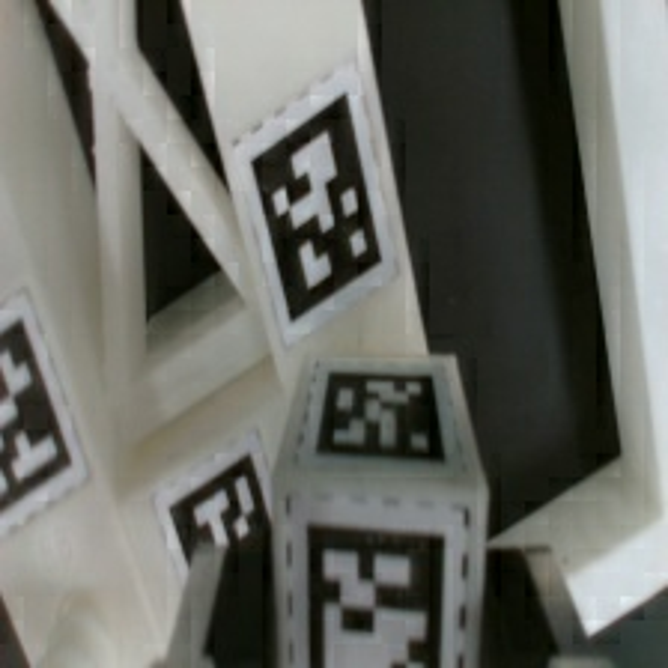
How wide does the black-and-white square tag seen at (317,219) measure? around 3.7cm
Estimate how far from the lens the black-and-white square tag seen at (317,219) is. around 13.6cm
